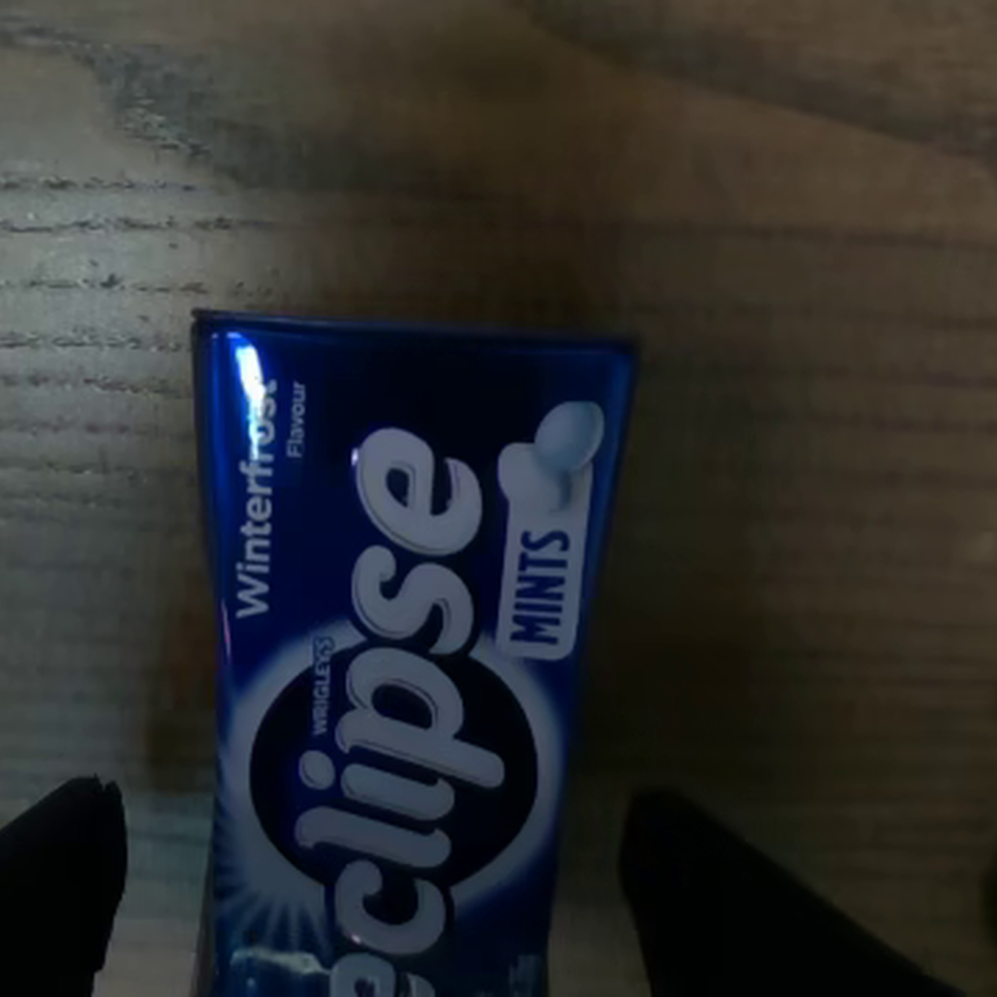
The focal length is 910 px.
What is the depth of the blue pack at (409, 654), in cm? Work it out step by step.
True size ~ 3.2 cm
Edges: (222, 654), (577, 654)
Size in pixels = 577 - 222 = 355 px
Depth = focal length * true size / size in pixels = 910 * 3.2 / 355 = 8.2 cm
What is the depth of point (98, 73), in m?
0.093
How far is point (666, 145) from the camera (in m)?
0.095
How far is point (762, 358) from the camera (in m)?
0.100
